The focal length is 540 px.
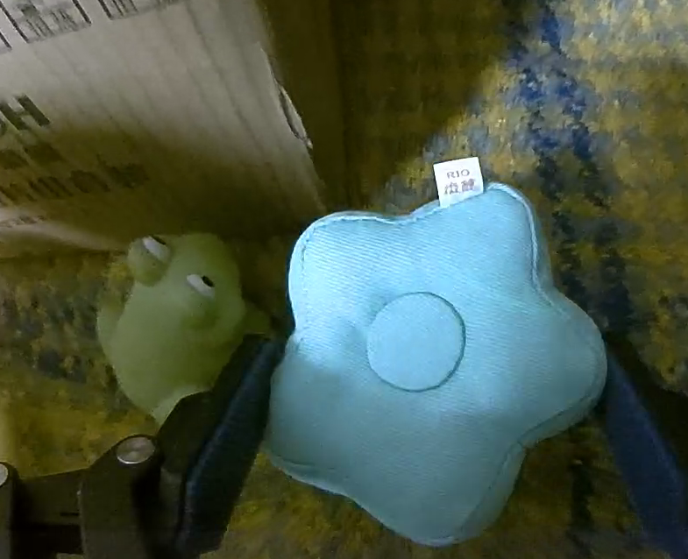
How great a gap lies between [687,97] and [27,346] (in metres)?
0.255

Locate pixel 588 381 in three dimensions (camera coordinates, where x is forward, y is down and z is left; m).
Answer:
(0.097, 0.021, -0.047)

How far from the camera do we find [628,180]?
5.87 inches

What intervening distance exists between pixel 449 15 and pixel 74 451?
206 mm

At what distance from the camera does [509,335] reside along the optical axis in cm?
10.1

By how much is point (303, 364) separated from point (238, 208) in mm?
61

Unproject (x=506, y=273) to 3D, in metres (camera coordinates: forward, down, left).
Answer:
(0.104, -0.001, -0.032)

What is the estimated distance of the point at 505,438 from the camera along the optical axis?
0.097 m

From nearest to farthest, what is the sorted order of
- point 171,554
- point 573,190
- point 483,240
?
point 171,554, point 483,240, point 573,190

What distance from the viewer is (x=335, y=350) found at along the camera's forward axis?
0.356 ft

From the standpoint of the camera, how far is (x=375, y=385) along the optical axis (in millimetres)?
105

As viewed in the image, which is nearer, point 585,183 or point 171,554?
point 171,554

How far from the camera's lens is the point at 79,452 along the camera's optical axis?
0.154 meters

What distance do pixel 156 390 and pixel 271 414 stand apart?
0.039m

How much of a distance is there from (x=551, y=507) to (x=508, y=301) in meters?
0.066

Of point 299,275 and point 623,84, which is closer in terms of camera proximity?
point 299,275

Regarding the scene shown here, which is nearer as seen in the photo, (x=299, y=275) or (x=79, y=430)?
(x=299, y=275)

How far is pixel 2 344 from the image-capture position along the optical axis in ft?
0.570

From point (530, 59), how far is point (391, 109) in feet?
0.179

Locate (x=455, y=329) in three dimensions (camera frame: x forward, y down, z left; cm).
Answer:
(10.3, 1.0, -2.1)

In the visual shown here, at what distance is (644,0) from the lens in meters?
0.171

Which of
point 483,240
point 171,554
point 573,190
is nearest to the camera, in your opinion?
point 171,554

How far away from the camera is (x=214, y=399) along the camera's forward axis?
0.096 metres
